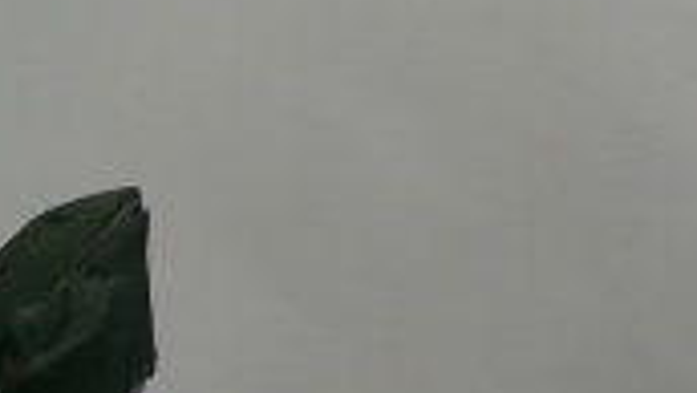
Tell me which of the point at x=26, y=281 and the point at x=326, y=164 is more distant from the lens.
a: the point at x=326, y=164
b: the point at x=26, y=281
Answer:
a: the point at x=326, y=164
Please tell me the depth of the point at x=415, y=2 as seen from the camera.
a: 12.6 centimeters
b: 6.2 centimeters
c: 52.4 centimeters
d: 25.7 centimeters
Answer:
d: 25.7 centimeters
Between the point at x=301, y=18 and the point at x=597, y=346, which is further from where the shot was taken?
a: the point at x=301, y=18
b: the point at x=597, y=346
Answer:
a: the point at x=301, y=18
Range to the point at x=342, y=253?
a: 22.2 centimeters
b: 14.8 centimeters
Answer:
a: 22.2 centimeters
